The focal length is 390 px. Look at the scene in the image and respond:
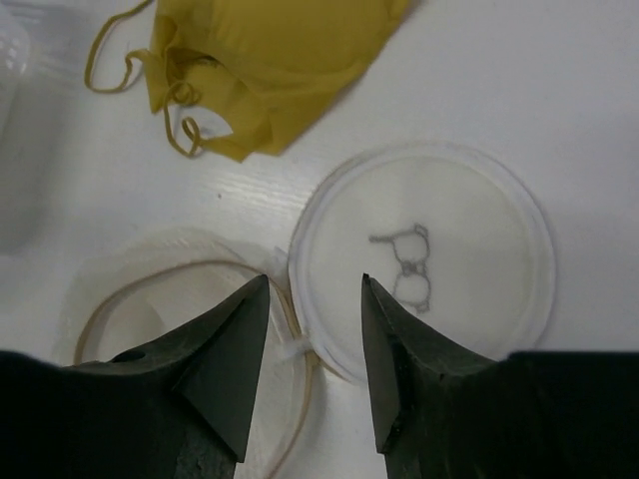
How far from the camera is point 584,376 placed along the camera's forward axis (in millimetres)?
32

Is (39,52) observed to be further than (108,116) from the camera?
Yes

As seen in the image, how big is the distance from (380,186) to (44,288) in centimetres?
28.9

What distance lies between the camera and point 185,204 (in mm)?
299

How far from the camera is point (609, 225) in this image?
22.7cm

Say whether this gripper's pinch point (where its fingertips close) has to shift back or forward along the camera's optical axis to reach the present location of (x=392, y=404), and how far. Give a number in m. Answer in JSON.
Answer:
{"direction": "back", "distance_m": 0.070}

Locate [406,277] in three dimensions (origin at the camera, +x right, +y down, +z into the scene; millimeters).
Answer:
(51, 26, 251)

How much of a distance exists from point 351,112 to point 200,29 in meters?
0.125

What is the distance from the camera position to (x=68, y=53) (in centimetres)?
34.6

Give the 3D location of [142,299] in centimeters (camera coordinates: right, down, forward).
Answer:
(-11.9, 4.0, 25.0)

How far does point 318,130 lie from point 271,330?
0.142 metres

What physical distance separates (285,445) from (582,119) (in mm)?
271

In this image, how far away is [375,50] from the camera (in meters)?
0.271

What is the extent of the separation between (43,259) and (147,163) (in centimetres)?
12.5

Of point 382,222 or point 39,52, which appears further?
point 39,52

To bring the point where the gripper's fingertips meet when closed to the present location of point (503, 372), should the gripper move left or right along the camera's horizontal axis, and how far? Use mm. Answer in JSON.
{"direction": "right", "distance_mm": 22}

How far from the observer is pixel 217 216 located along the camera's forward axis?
0.955 feet

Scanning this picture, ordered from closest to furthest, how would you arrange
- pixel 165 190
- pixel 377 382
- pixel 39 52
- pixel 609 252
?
pixel 377 382 < pixel 609 252 < pixel 165 190 < pixel 39 52

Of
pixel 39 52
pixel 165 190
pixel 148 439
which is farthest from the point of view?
pixel 39 52

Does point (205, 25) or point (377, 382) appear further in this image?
point (205, 25)

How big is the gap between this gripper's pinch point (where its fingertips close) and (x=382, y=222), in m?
0.121

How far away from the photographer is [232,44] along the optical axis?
0.274 meters

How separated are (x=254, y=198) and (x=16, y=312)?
0.234 m

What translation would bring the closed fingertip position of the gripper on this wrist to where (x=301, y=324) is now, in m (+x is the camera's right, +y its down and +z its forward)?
(-0.012, 0.040, 0.112)

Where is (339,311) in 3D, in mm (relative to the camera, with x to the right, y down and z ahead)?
(8, 49, 259)

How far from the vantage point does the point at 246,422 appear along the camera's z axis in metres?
0.112

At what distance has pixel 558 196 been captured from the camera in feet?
0.774
